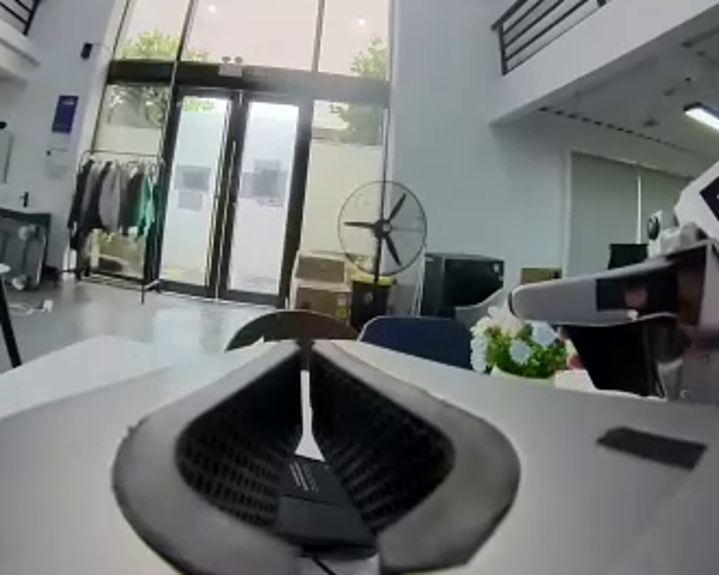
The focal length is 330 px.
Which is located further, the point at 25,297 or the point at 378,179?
the point at 378,179

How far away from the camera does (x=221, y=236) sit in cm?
342.9

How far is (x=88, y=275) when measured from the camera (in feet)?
10.495

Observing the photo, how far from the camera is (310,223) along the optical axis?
3610 millimetres

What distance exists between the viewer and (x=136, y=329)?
2380mm

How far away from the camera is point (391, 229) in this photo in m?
2.741

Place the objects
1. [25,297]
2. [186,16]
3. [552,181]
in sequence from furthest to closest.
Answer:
1. [552,181]
2. [186,16]
3. [25,297]

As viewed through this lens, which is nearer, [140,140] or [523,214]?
[140,140]

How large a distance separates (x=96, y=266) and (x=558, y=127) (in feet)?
19.949

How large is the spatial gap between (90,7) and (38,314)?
3675mm

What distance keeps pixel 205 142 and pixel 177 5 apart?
1.993 metres

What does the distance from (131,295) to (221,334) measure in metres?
1.289

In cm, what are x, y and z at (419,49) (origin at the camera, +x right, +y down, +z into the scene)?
(81.1, -270.2, 316.5)

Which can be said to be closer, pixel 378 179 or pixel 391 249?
pixel 391 249

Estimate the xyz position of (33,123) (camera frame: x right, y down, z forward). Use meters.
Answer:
(-3.751, -1.615, 2.335)

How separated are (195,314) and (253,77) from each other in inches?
106.05

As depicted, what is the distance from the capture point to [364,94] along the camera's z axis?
3.357 meters

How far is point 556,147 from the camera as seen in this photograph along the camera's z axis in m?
3.724

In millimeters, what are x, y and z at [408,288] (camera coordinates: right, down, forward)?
(511, 19, 3550)

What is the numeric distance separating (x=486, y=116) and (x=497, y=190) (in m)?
0.890

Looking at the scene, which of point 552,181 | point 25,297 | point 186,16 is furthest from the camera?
point 552,181

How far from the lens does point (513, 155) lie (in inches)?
142.78

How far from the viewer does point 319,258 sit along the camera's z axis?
3253 millimetres
